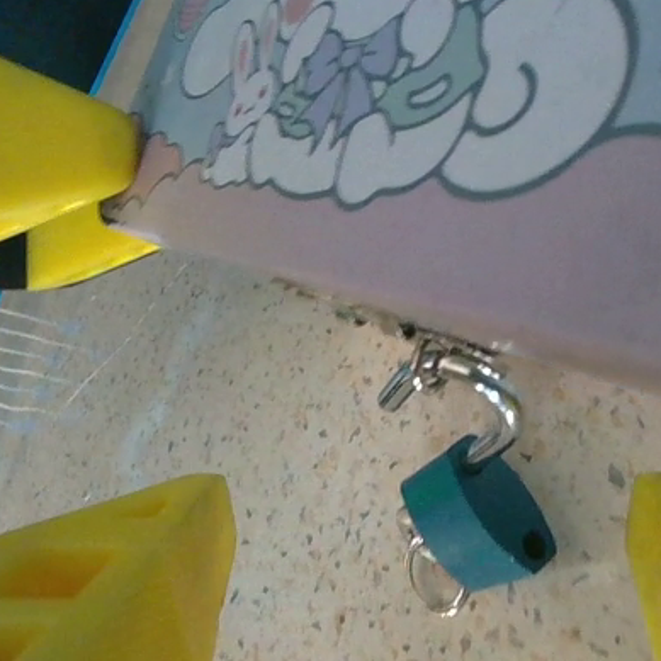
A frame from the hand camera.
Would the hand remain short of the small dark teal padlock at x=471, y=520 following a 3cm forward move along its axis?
No.

